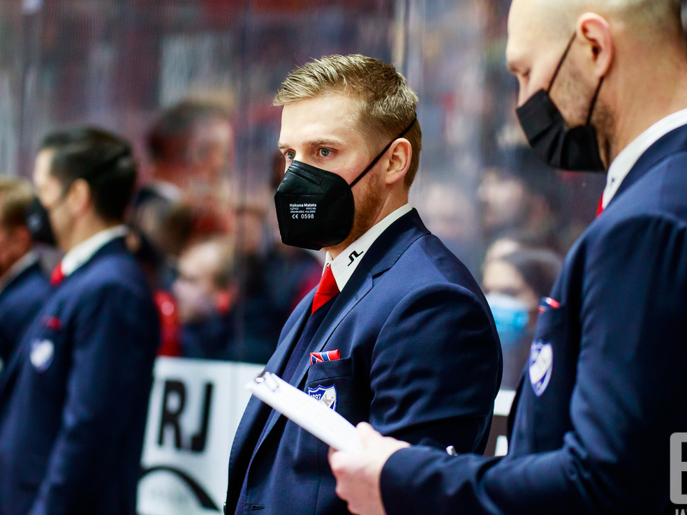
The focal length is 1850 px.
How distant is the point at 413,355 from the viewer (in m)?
3.31

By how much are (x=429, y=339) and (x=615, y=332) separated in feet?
3.19

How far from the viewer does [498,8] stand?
597 centimetres

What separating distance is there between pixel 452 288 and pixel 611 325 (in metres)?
1.04

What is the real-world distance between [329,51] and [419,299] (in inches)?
155

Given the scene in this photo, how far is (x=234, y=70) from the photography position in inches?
315

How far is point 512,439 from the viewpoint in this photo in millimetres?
2781

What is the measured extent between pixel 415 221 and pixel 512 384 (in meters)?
1.89

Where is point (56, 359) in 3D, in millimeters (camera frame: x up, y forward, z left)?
(-352, 6404, 997)

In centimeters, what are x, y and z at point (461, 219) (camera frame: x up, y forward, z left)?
(13, 615, -39)

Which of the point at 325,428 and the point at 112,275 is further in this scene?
the point at 112,275

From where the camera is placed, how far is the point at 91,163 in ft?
23.4

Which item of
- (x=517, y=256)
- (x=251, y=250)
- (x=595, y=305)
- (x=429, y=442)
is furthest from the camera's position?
(x=251, y=250)

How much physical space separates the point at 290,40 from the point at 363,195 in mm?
3762

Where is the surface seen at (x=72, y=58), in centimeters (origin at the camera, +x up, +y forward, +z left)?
(101, 934, 137)

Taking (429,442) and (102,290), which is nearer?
(429,442)

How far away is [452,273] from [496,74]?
2560mm

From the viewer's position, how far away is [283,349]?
392cm

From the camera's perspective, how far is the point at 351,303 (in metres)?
3.66

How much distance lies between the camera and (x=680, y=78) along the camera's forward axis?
9.11 feet

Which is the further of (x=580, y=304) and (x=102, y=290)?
(x=102, y=290)

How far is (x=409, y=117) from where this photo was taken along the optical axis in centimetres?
400

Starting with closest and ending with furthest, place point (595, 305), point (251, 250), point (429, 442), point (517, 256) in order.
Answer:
1. point (595, 305)
2. point (429, 442)
3. point (517, 256)
4. point (251, 250)
